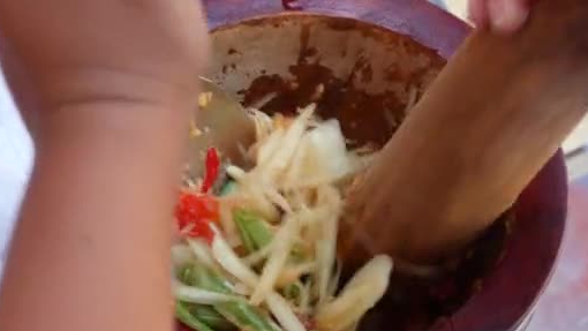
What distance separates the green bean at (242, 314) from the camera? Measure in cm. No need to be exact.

78 cm

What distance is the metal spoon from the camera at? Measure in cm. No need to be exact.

84 cm

